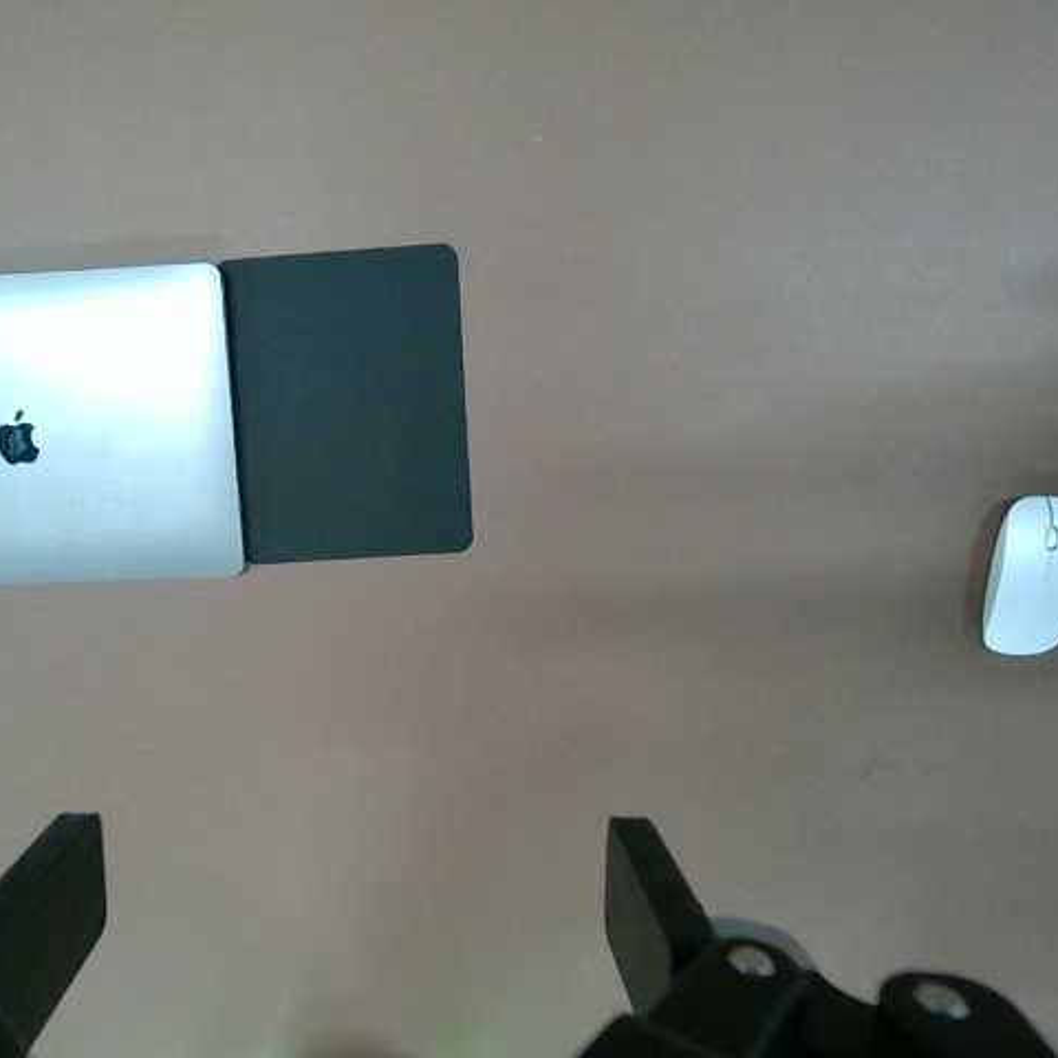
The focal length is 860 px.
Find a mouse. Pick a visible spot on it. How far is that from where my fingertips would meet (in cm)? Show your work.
Where the fingertips would meet: pixel (354, 861), depth ≈ 16.4 cm
Mouse: pixel (1037, 607), depth ≈ 57.8 cm
Forward = object depth - fingertip depth = 57.8 - 16.4 = 41.4 cm
Right of the fingertips ≈ 44.0 cm
Down from the fingertips ≈ -1.5 cm
Straight-line distance = sqrt(forward^2 + right^2 + down^2) = sqrt(41.4^2 + 44.0^2 + (-1.5)^2) = 60.4 cm
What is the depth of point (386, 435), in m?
0.59
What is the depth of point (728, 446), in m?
0.58
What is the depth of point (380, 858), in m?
0.65
